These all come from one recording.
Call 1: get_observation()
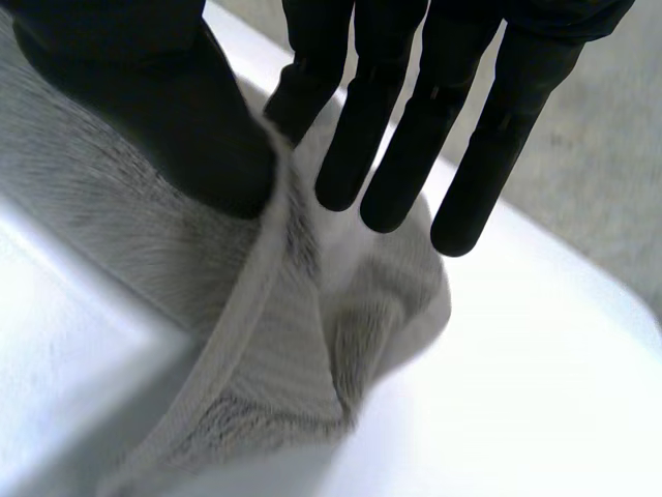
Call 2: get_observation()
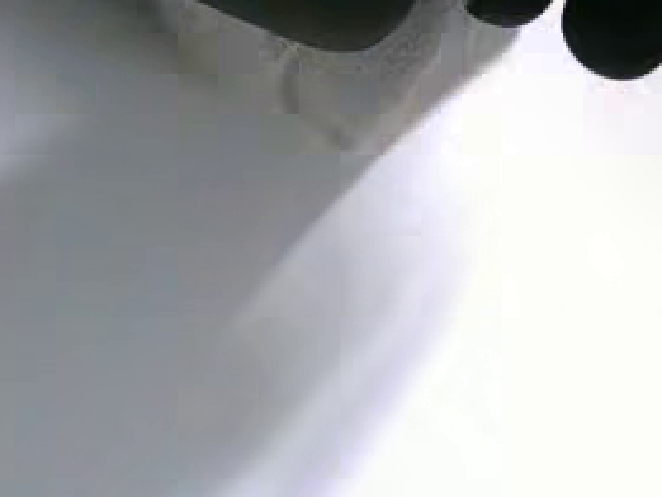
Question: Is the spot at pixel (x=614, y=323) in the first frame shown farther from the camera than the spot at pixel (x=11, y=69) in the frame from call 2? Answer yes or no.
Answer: yes

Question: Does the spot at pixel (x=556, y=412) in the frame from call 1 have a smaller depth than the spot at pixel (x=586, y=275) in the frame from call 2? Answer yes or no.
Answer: yes

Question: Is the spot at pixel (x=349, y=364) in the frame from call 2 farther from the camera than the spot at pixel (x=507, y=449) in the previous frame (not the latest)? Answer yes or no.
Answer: yes

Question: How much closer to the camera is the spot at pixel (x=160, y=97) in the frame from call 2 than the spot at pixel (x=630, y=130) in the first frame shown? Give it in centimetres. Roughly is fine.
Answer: 22

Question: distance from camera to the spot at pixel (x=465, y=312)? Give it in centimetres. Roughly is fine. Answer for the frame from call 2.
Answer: 33

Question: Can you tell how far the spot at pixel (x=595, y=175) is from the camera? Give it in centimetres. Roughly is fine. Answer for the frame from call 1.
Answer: 54

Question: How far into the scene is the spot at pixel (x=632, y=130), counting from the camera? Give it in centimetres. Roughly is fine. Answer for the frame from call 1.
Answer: 50

